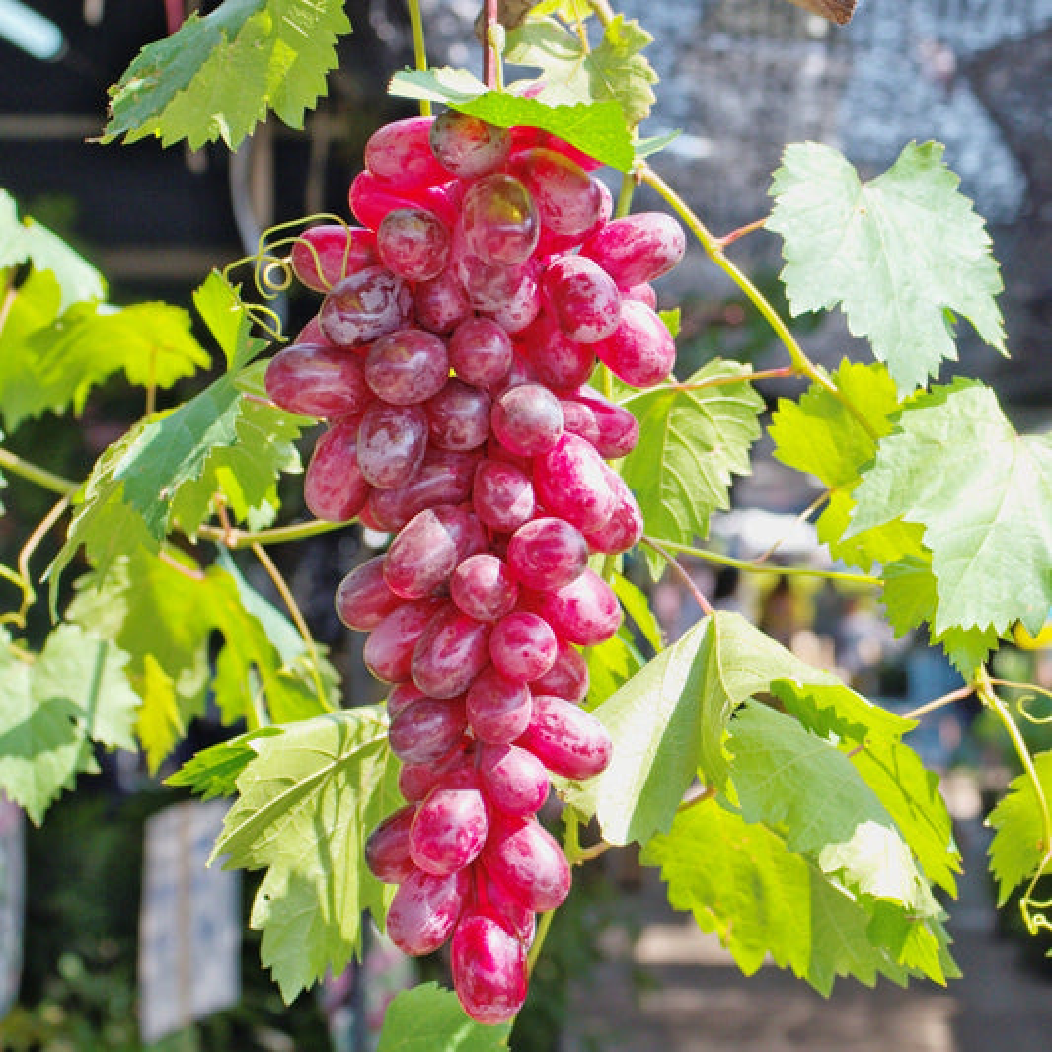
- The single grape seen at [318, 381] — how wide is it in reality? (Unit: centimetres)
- About 1.8 centimetres, judging by the image.
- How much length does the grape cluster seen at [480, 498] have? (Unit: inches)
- Roughly 8.9 inches at its longest.
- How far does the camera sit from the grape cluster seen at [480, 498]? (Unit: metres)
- Roughly 0.468 metres.
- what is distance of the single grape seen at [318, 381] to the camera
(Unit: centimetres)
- I'd say 46.8 centimetres.
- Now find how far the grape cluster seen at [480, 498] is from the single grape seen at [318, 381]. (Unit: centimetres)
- The distance is about 5.0 centimetres.
